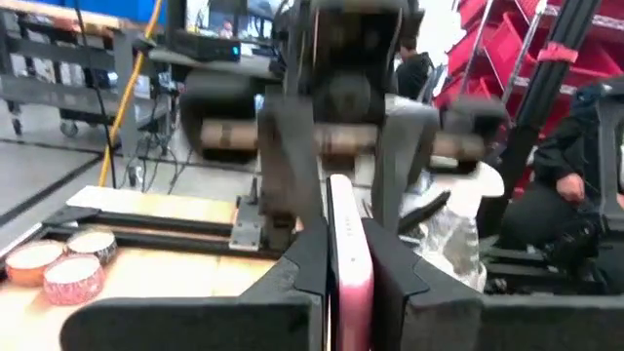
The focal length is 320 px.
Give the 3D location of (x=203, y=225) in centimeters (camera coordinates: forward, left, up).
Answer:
(58.0, 20.5, -8.6)

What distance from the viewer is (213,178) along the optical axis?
2527mm

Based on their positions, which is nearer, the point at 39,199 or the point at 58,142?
the point at 39,199

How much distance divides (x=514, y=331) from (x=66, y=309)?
51.7 cm

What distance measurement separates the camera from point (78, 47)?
8.640 ft

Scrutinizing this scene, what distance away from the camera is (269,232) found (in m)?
0.534

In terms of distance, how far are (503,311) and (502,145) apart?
0.537 metres

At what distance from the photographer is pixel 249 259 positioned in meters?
0.542

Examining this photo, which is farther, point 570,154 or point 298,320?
point 570,154

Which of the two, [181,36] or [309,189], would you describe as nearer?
[309,189]

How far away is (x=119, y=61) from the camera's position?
2028mm

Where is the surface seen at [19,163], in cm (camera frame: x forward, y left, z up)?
(229.9, 216.9, 11.3)

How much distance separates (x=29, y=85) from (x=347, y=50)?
3.590 m

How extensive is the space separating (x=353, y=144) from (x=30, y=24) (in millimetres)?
3616

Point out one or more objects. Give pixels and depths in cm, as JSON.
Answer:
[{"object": "person", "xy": [575, 156], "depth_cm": 118.4}]

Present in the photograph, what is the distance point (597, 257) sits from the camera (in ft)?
2.027

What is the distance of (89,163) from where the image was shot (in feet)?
8.114

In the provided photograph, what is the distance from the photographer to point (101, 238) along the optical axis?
1.567 ft
